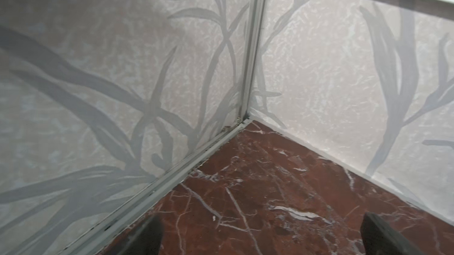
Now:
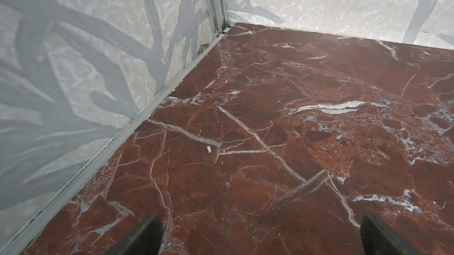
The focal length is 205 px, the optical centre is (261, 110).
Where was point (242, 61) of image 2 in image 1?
[249, 156]
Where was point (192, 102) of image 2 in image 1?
[211, 179]
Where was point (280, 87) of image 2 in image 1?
[268, 185]
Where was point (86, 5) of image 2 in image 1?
[172, 107]
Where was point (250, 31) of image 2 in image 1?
[261, 131]
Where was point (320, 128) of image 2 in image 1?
[284, 226]
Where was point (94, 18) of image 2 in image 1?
[173, 113]
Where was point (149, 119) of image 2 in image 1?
[182, 183]
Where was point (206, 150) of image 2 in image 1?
[212, 218]
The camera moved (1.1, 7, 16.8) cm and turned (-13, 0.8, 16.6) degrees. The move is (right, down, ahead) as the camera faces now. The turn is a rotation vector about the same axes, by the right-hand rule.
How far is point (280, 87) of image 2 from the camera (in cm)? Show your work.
Match in image 1: (268, 185)
Lens distortion: small, but non-square pixels can throw off triangulation
Depth ≈ 29.0 cm
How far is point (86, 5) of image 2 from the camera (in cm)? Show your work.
Match in image 1: (172, 107)
Lens distortion: small, but non-square pixels can throw off triangulation
Depth ≈ 23.8 cm
